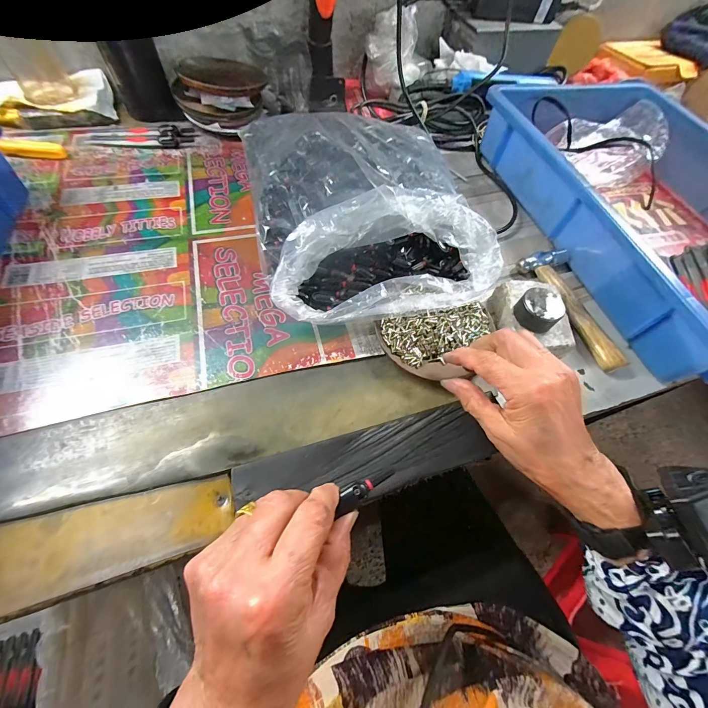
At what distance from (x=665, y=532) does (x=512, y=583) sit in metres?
0.33

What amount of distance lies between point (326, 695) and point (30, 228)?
52.7 cm

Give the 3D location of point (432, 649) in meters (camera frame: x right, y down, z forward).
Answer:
(0.065, 0.245, 0.269)

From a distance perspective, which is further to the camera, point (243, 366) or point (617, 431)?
point (617, 431)

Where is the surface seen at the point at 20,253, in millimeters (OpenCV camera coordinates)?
(-334, -101, 325)

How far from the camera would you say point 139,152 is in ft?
1.38

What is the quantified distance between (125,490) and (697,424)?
5.090 feet

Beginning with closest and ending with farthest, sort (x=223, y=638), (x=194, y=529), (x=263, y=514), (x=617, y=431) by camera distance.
(x=223, y=638)
(x=263, y=514)
(x=194, y=529)
(x=617, y=431)

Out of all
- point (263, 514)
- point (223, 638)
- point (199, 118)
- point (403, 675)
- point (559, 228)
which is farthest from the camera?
point (199, 118)

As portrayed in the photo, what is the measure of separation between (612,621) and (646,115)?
2.141ft

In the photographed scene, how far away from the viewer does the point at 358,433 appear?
0.26m

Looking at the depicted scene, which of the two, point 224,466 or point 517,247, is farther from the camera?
point 517,247

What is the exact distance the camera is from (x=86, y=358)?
0.28 metres

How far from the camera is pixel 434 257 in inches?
14.11

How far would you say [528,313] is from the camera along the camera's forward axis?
0.29 meters

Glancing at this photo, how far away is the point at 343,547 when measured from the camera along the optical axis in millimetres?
187

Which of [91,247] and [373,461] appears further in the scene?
[91,247]

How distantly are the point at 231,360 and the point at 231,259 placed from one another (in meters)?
0.12

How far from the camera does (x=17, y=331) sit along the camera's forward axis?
0.28 metres

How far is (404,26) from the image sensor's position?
1.504 feet

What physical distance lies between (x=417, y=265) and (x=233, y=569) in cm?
31.2

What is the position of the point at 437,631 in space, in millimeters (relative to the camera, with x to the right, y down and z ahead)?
(75, 251, 294)

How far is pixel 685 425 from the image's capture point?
1.06 m
